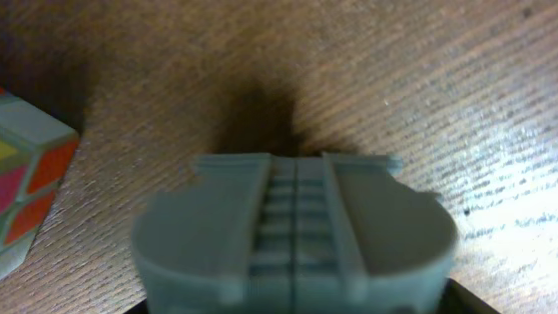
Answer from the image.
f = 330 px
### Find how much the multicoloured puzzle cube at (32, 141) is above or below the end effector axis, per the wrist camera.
47 mm up

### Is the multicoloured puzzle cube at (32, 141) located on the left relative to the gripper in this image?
Yes

